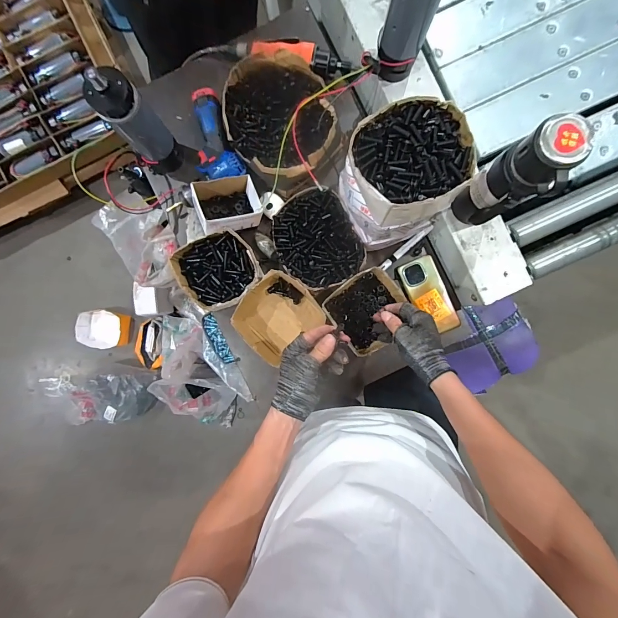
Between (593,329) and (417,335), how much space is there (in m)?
1.387

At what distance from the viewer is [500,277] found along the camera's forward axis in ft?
1.977

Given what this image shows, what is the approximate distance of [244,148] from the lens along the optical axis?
2.050 feet

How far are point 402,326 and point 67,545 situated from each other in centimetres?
180.8

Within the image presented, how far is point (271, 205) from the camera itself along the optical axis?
25.91 inches

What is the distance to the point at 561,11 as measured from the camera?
59.9cm

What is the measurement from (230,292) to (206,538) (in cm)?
41.6

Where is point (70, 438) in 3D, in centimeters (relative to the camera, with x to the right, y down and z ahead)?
(-105.7, 57.3, 138.9)

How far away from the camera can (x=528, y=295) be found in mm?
1295

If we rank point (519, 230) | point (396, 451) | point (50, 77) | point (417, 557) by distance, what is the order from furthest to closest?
point (50, 77) → point (519, 230) → point (396, 451) → point (417, 557)

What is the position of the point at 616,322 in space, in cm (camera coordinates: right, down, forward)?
(129.8, 5.5, 132.4)

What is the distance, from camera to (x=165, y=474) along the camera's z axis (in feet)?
5.008

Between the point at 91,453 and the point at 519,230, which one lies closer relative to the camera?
the point at 519,230

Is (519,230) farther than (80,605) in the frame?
No

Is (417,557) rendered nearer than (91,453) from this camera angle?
Yes

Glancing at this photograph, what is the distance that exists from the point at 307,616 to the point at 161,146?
0.753 meters

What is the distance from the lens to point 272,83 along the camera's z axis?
24.68 inches

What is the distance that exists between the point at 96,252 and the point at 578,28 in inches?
67.15

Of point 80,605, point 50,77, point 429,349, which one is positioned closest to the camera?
point 429,349

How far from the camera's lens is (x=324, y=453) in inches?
16.60

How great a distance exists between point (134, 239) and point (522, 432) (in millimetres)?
1824

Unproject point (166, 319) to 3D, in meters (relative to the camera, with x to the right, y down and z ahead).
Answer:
(-0.583, 0.044, 1.281)

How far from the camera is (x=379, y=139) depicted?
1.404 feet
